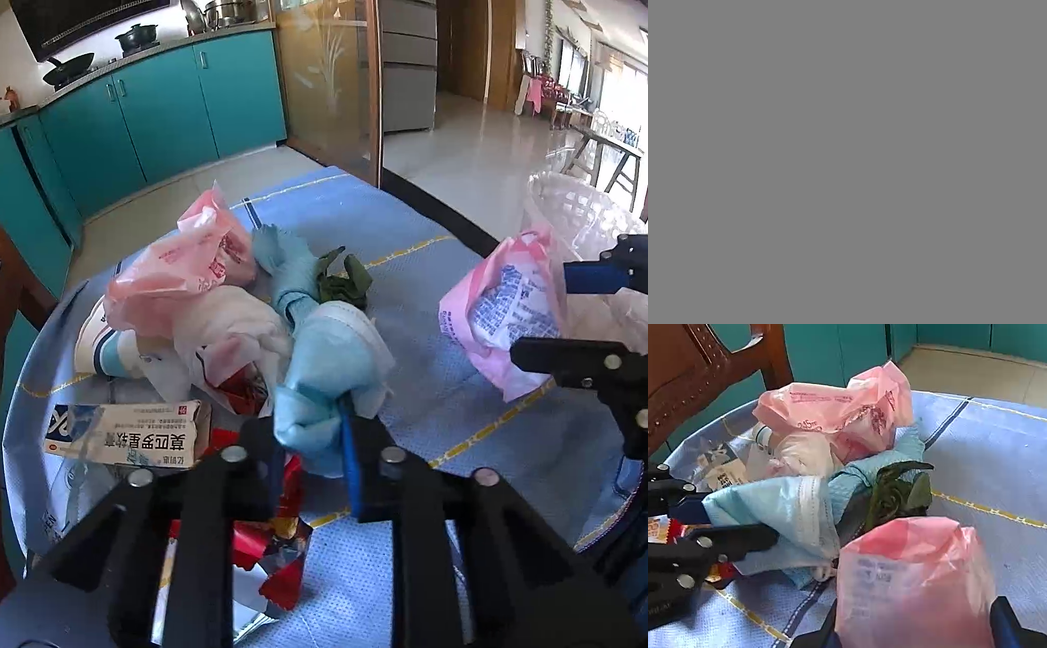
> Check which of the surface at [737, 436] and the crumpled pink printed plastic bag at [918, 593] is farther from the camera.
The surface at [737, 436].
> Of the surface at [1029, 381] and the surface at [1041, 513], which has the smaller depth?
The surface at [1041, 513].
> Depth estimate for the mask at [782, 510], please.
Around 17.1 centimetres.
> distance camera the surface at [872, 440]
Around 27.9 centimetres.
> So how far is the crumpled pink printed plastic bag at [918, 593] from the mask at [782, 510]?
Around 9.7 centimetres.
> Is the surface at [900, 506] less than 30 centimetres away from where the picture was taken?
Yes.
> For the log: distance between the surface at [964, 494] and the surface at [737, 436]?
Around 29.9 centimetres.
